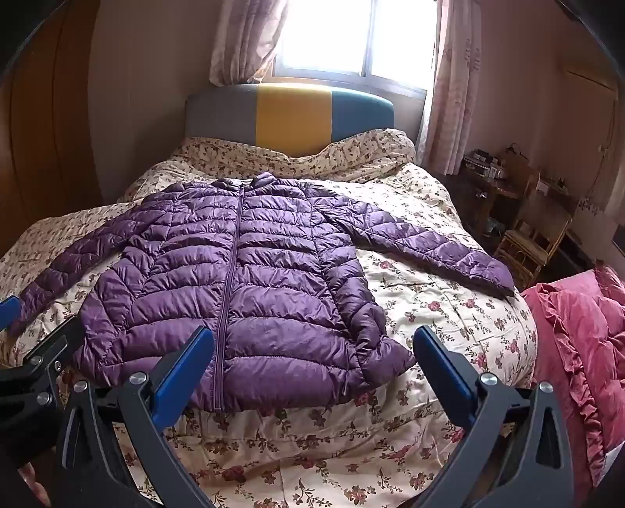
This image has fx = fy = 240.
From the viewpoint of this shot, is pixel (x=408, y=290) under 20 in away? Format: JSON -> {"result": true}
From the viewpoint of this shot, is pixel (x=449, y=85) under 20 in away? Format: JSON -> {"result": false}
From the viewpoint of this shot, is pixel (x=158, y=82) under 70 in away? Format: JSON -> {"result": true}
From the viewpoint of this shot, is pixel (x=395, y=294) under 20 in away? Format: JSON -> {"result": true}
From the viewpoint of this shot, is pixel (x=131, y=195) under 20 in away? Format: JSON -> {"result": false}
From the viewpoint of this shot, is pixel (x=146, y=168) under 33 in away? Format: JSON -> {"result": false}
